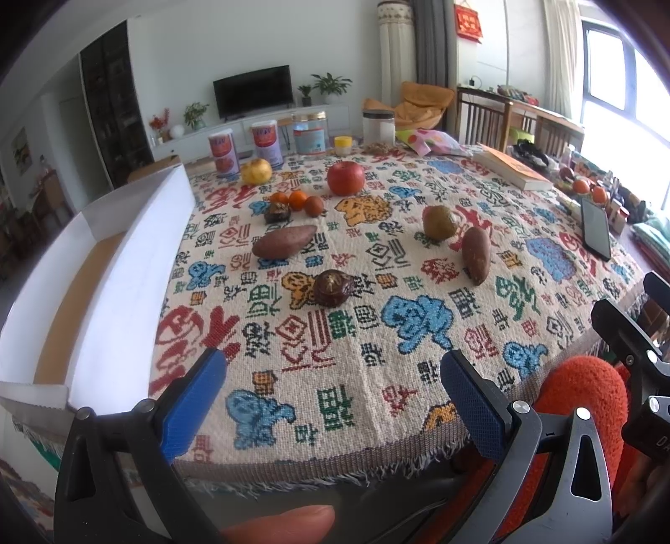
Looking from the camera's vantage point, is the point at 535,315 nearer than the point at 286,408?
No

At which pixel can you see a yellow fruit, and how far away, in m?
[256,171], 0.483 m

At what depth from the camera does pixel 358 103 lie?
2.479 m

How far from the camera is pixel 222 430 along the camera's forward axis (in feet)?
0.564

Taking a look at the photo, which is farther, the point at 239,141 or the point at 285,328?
the point at 239,141

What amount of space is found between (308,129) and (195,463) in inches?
25.13

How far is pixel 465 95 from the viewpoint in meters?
1.731

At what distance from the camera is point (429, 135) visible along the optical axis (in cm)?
57.7

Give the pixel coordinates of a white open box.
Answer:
[96,268]

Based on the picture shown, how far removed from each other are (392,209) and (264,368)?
299 mm

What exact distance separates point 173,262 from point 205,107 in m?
2.836

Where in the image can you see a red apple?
(345, 178)

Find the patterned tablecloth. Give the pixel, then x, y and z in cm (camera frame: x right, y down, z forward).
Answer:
(377, 334), at (4.2, 5.3, 23.2)

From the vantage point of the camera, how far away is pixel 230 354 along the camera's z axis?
0.227m

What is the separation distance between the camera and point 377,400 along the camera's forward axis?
18.7cm

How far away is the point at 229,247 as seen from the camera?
0.353 metres

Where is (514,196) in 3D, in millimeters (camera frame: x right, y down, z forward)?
(381, -168, 424)

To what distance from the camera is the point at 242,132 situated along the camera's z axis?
2367 mm

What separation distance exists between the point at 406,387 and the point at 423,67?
2.983 m

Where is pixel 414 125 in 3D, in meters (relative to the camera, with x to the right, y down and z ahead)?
(0.617, -1.132, 1.627)

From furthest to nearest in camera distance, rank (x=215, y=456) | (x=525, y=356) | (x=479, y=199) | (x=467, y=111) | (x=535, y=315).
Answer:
(x=467, y=111) → (x=479, y=199) → (x=535, y=315) → (x=525, y=356) → (x=215, y=456)

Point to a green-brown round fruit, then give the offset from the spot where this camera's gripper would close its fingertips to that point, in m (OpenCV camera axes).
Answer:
(440,221), offset (0.138, -0.105, 0.172)
